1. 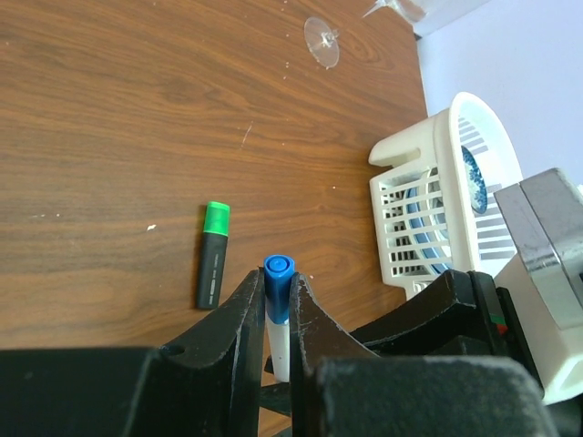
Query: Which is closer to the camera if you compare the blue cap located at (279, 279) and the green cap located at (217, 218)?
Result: blue cap
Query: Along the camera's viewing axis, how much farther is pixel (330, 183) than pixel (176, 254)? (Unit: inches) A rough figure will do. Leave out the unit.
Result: 7
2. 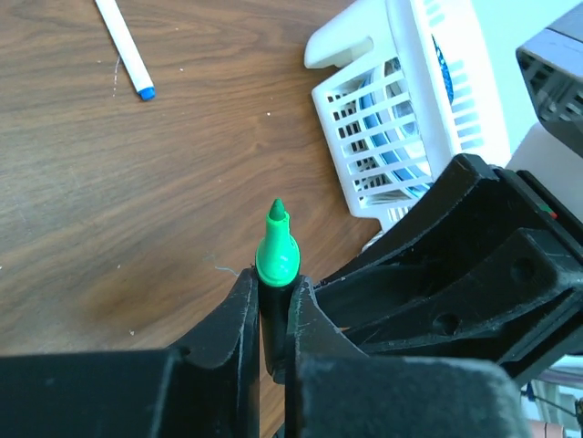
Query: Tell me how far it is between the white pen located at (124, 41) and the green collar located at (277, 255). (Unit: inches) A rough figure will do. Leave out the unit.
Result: 9
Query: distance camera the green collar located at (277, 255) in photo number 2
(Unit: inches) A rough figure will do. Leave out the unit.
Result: 5
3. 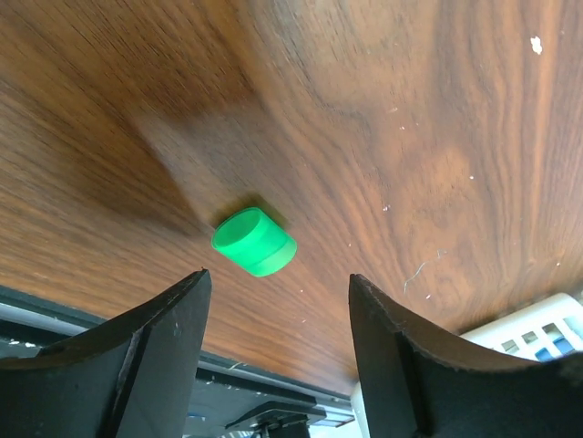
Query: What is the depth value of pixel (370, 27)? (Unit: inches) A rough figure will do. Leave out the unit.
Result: 4
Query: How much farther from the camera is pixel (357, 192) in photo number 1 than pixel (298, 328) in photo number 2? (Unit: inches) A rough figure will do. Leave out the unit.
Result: 18
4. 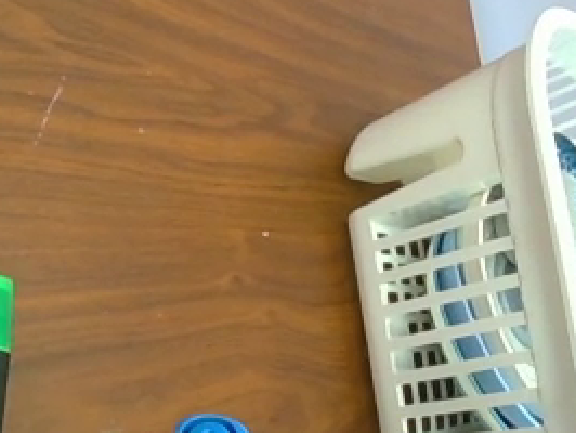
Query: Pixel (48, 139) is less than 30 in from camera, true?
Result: Yes
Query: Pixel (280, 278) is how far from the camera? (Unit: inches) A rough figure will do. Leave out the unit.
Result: 21
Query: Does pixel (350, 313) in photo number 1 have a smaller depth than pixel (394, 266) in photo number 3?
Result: No
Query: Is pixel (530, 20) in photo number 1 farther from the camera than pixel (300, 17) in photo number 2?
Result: Yes
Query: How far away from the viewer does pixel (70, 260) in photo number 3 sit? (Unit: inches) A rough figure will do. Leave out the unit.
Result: 6
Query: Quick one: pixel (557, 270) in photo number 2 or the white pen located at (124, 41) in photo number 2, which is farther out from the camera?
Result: white pen located at (124, 41) in photo number 2
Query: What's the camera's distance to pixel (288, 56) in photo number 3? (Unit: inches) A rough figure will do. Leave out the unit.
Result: 4
